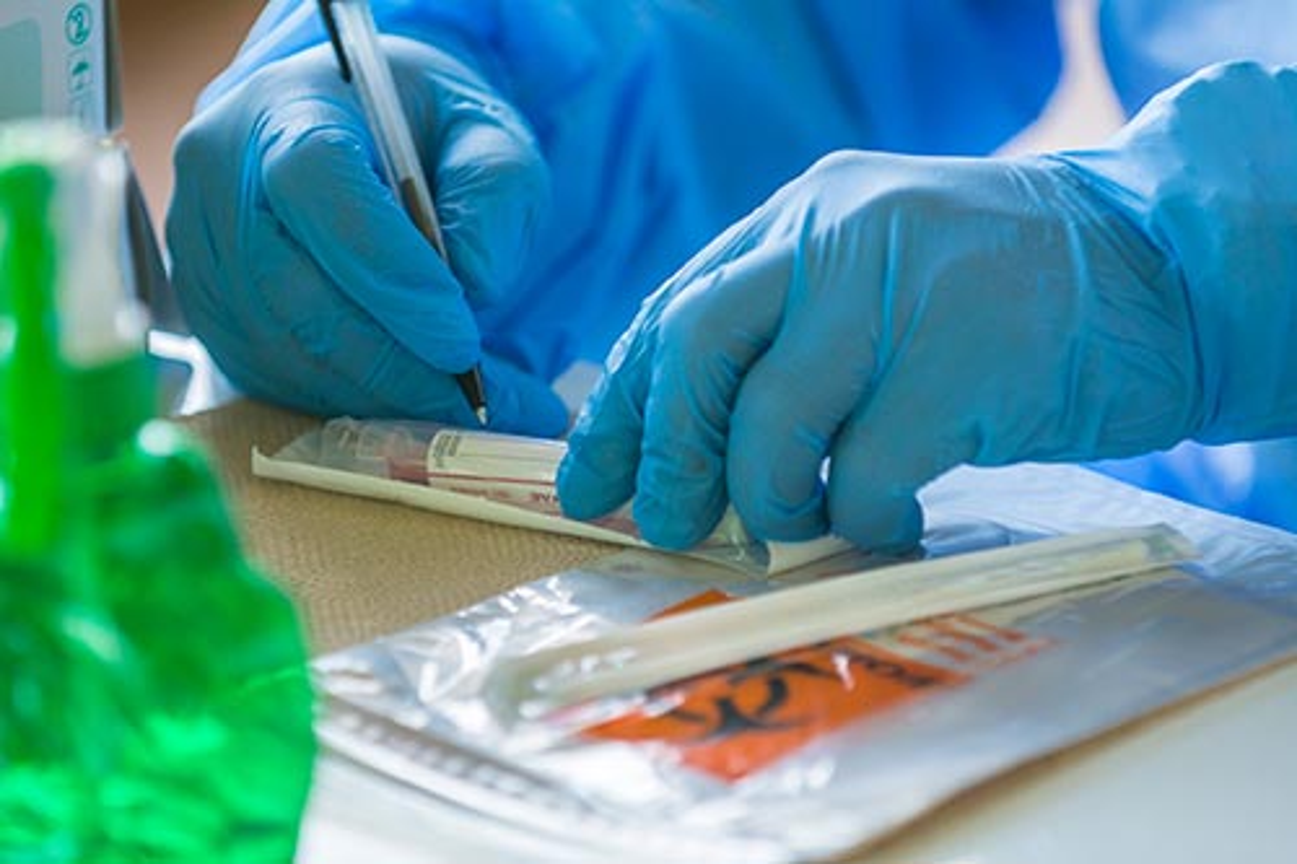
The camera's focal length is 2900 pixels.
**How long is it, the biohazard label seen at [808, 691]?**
Maybe 98 mm.

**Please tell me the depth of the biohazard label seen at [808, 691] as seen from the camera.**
It's 622 mm away.

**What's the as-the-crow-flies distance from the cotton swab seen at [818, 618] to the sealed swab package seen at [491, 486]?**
Roughly 128 mm in a straight line.

